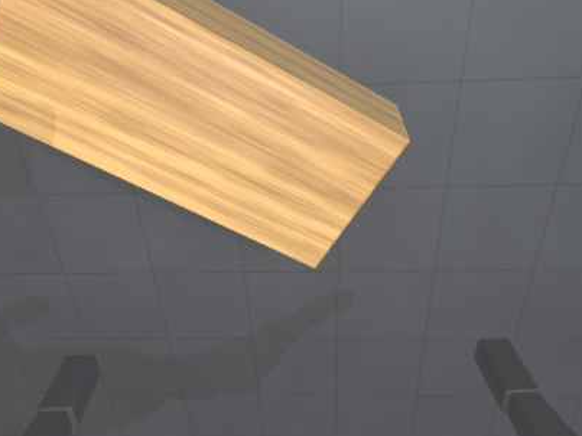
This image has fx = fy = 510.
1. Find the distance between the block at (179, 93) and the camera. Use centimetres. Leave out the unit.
13.1
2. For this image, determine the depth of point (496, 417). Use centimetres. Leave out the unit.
24.0
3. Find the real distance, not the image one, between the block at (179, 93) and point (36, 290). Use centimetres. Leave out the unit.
12.5
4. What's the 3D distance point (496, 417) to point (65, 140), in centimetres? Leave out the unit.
21.9
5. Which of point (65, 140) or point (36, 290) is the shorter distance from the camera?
point (65, 140)
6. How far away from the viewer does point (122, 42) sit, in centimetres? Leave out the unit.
12.5
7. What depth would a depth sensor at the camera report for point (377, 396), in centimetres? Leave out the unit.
23.5
